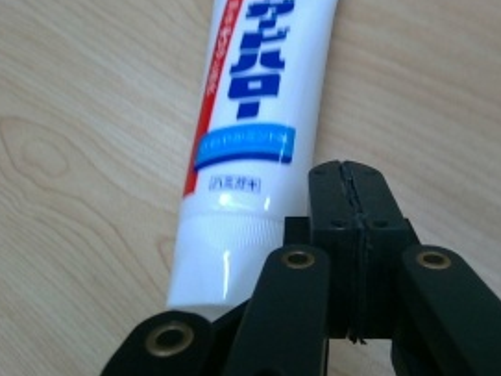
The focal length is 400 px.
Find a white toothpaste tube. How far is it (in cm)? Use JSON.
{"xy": [252, 152], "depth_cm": 12.6}
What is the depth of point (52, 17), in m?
0.201
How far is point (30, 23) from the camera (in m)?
0.200
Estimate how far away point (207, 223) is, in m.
0.121
